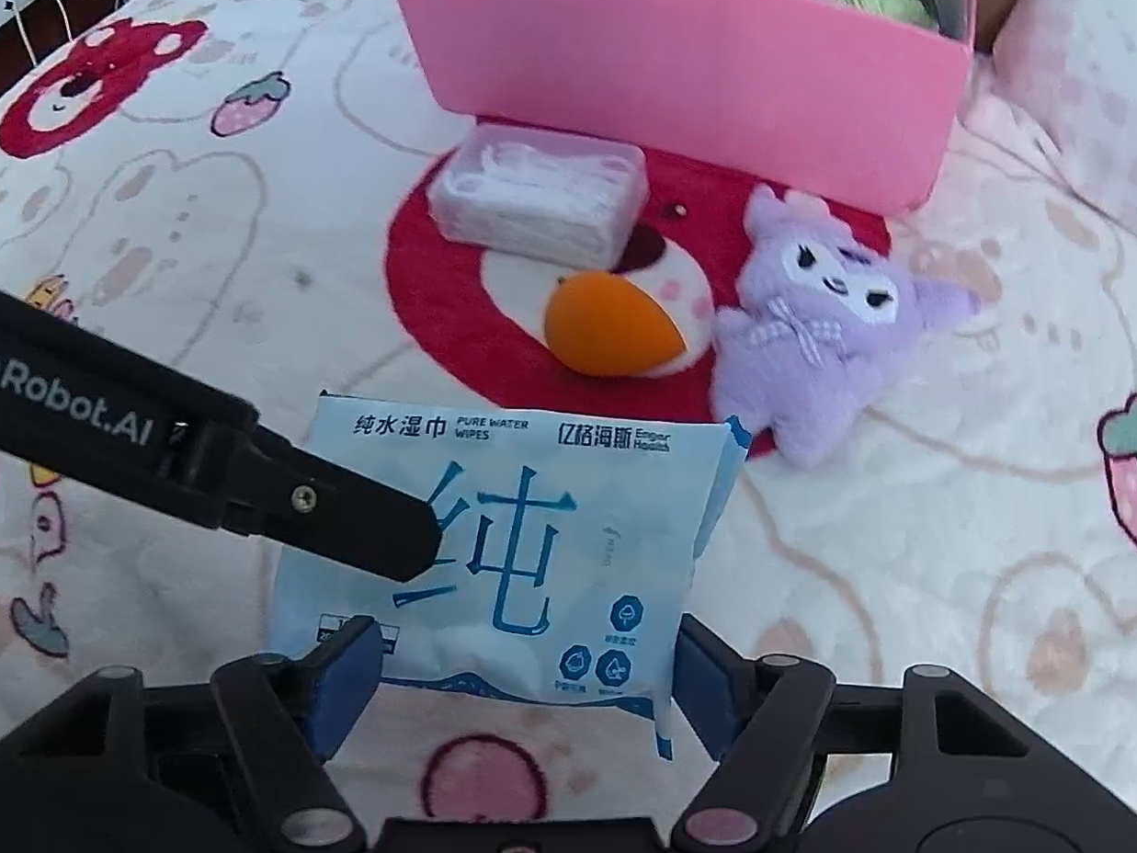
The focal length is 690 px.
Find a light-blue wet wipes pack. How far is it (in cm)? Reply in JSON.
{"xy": [578, 526], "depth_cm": 14.2}
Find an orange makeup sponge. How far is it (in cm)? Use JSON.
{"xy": [604, 326], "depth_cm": 24.7}
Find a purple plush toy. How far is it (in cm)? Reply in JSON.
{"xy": [828, 322], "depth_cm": 22.5}
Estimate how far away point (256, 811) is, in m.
0.058
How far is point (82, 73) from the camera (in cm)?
50.0
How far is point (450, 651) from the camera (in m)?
0.142
